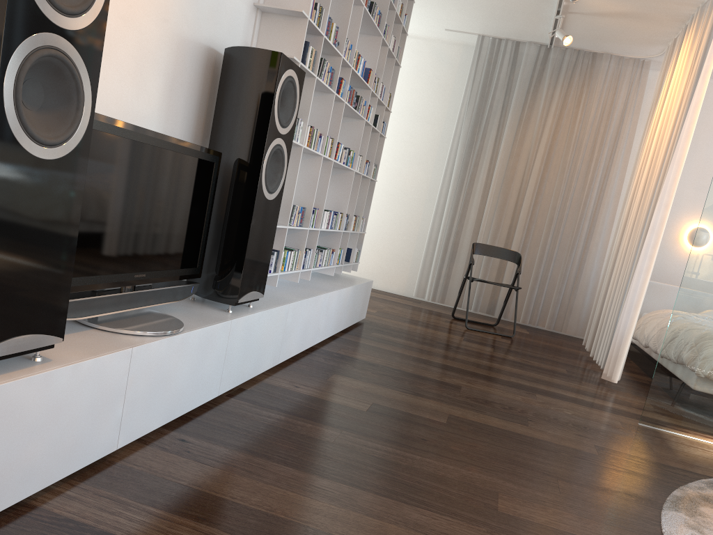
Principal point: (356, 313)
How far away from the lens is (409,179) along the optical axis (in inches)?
269

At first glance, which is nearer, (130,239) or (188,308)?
(130,239)

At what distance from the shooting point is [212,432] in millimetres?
2078

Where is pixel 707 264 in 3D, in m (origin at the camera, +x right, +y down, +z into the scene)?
(1.86, -0.26, 3.26)

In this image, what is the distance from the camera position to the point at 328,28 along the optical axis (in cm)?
298

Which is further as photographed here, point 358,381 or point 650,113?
point 650,113

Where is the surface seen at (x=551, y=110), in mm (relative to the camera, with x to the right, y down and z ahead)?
(1931, -2010, 6087)

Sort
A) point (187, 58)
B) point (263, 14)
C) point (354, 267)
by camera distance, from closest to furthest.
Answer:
point (187, 58)
point (263, 14)
point (354, 267)

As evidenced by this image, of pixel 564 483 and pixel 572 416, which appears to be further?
pixel 572 416

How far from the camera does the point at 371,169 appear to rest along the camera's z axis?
14.6 ft

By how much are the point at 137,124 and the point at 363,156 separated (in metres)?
2.29

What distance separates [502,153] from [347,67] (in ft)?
10.5

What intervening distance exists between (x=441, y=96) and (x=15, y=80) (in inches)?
238

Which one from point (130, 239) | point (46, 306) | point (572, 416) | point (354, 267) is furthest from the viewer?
point (354, 267)

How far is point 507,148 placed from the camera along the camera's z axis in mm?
6274

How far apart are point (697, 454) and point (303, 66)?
2672 mm

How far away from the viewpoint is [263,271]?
2605mm

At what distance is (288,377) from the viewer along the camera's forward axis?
2905 millimetres

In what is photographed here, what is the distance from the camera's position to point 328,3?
2873 mm

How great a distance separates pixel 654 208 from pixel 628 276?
0.53m

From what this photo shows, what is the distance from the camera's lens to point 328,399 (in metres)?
2.70

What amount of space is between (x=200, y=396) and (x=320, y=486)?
626mm

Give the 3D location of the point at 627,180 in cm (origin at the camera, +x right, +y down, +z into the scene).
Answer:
(278, -137, 633)
